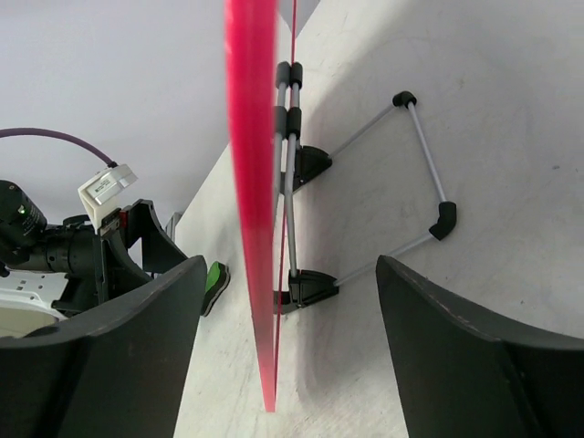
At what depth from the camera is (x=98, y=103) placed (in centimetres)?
69.1

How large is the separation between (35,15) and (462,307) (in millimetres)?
790

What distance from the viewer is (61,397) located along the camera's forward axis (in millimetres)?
60

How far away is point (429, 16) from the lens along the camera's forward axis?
1.110 feet

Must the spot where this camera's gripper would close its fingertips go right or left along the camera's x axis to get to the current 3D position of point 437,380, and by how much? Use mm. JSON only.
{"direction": "right", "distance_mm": 37}

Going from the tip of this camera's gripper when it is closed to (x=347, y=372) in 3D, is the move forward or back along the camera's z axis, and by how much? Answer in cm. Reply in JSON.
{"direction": "forward", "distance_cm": 9.8}

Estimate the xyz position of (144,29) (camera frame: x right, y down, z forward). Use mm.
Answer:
(-272, -356, 646)

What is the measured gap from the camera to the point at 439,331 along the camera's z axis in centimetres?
8.8

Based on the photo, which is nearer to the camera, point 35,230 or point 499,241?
point 499,241

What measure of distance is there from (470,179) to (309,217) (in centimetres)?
17.3

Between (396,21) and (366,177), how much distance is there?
201 mm

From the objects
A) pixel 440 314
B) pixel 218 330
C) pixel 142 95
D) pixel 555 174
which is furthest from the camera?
pixel 142 95

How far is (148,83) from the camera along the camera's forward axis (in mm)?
695

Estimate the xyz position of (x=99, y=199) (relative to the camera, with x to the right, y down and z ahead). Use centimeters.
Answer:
(-19.9, -2.5, 36.5)

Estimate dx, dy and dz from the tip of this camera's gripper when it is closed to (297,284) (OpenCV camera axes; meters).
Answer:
(0.005, 0.032, 0.142)

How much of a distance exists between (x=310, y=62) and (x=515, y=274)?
47.0 cm

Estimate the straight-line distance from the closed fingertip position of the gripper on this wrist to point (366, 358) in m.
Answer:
0.127

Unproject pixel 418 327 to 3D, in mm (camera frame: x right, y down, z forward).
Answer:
(36, 30, 102)

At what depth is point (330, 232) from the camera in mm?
329

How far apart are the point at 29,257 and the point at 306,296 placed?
0.318 m

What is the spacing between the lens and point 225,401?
355 mm

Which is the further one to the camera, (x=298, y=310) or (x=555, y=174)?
(x=298, y=310)

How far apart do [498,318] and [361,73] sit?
0.365 metres

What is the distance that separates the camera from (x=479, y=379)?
2.69 inches

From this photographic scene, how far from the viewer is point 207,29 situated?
671 millimetres

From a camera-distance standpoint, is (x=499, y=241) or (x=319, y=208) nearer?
(x=499, y=241)

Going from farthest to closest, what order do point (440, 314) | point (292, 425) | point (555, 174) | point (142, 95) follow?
point (142, 95) → point (292, 425) → point (555, 174) → point (440, 314)
